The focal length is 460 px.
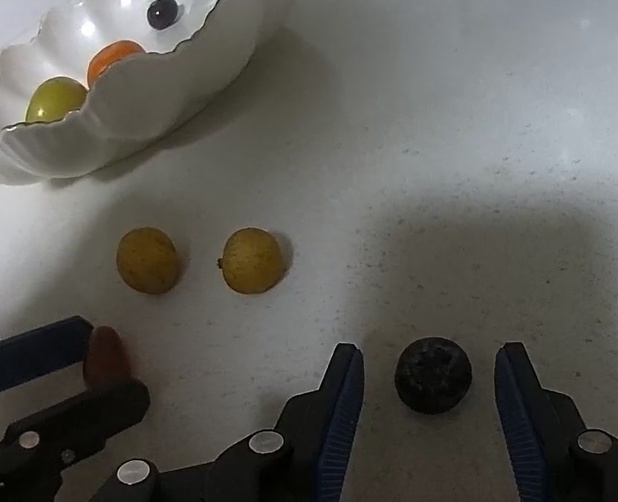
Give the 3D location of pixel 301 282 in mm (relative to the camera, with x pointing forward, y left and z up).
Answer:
(165, 3, -11)

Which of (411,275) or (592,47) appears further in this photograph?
(592,47)

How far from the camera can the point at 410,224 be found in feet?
0.540

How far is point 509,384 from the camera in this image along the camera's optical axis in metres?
0.093

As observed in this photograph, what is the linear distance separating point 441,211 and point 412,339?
0.053m

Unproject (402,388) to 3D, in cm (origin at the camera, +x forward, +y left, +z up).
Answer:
(12.2, -2.5, -3.9)

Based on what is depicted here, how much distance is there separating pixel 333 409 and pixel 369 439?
0.039 m

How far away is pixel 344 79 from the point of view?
235 millimetres

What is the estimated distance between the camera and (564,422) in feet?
0.245

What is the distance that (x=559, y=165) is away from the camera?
160 millimetres

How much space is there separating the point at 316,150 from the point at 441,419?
0.428ft

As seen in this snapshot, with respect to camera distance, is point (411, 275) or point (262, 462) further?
point (411, 275)

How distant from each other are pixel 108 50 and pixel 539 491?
0.318m

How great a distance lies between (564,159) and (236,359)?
0.147 meters

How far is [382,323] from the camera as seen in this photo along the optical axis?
0.145 metres

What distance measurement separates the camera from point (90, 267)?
209 mm

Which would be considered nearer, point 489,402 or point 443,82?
point 489,402

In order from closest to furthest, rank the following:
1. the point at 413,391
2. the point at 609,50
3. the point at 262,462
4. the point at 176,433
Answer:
the point at 262,462
the point at 413,391
the point at 176,433
the point at 609,50

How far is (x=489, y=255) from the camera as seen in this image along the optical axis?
14.7 centimetres

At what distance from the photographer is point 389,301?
0.489 ft

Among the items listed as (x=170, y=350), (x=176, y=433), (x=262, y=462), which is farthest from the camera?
(x=170, y=350)

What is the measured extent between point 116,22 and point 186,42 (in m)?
0.239

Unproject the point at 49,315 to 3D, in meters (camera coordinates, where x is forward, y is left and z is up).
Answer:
(0.200, 0.131, -0.032)
